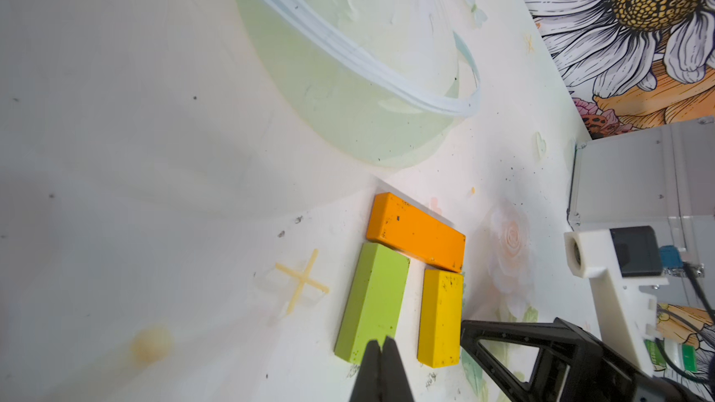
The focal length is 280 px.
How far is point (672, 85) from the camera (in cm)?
44.5
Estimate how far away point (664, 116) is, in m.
0.496
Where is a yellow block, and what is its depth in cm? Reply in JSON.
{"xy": [440, 309], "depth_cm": 19.3}
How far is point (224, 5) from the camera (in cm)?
13.3
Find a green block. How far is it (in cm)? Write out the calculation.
Location: (369, 323)
Edges: (348, 299), (399, 312)
Size in the image = sqrt((399 - 348)^2 + (312 - 299)^2) = 53 px
Actual size ≈ 3.2 cm
Depth = focal length * actual size / size in the image = 280 * 3.2 / 53 = 16.9 cm
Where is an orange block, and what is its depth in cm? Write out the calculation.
Location: (402, 226)
Edges: (409, 255), (426, 214)
Size in the image = sqrt((426 - 409)^2 + (255 - 214)^2) = 44 px
Actual size ≈ 2.9 cm
Depth = focal length * actual size / size in the image = 280 * 2.9 / 44 = 18.5 cm
